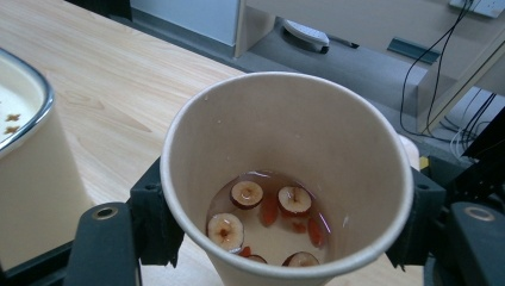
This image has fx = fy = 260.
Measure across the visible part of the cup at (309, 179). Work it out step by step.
Physical span: about 6.6 cm
Endpoints: (162, 179), (411, 179)
Span in the image = 411 - 162 = 249 px
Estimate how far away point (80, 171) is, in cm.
25.3
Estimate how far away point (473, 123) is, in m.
1.443
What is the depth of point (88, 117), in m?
0.303
